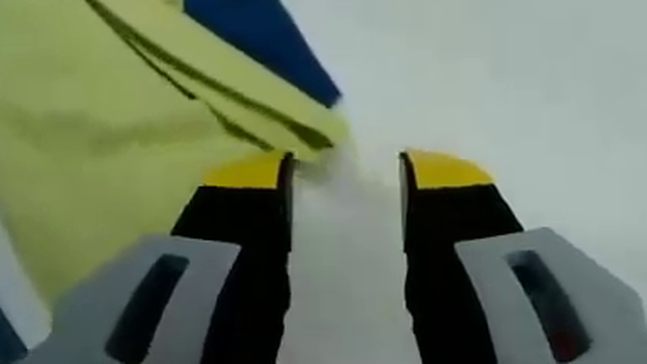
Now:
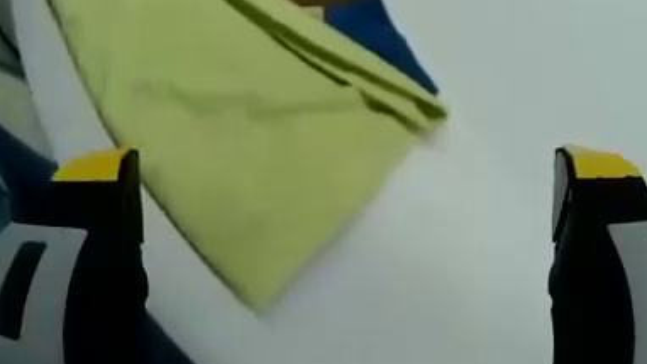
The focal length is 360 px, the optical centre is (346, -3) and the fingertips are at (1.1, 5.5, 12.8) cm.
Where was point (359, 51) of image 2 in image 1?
[213, 46]
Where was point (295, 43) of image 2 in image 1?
[141, 45]
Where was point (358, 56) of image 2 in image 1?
[205, 59]
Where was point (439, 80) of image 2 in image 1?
[339, 76]
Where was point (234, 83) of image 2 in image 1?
[82, 102]
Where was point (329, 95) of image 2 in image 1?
[176, 115]
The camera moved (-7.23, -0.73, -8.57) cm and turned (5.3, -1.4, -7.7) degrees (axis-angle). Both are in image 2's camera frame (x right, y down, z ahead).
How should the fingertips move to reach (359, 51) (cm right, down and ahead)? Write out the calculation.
Match in image 1: (213, 46)
Lens distortion: small
With the camera's turn undone = (213, 46) rotated by (-5.3, 1.4, 7.7) degrees = (213, 62)
Shift in x = 213 − 359 = -146 px
Pixels from centre = 213 − 346 = -133 px
Depth = (focal length × move right − pixels from centre × move ahead) / shift = (360 × (-7.23) − (-133) × (-8.57)) / (-146) = (-2602.8 − 1139.81) / (-146) = -3742.61 / (-146) = 25.6 cm
Right of the camera = (x − centre x) × depth / focal length = (359 − 346) × 25.6 / 360 = 0.9 cm
Down from the camera = (y − centre y) × depth / focal length = (51 − (-3)) × 25.6 / 360 = 3.8 cm
From the fingertips = (right, down, depth) − fingertips = (0.9, 3.8, 25.6) − (1.1, 5.5, 12.8) = (-0.2, -1.7, 12.8) cm
If I closed now, would that point be between the fingertips? no
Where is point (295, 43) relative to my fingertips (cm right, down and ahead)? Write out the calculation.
Match in image 1: (141, 45)
Lens distortion: too large to triangulate
Estimated depth ≈ 25.5 cm
Right of the camera = (x − centre x) × depth / focal length = (295 − 346) × 25.5 / 360 = -3.6 cm
Down from the camera = (y − centre y) × depth / focal length = (43 − (-3)) × 25.5 / 360 = 3.3 cm
From the fingertips = (right, down, depth) − fingertips = (-3.6, 3.3, 25.5) − (1.1, 5.5, 12.8) = (-4.7, -2.2, 12.7) cm
If I closed now, would that point be between the fingertips? no
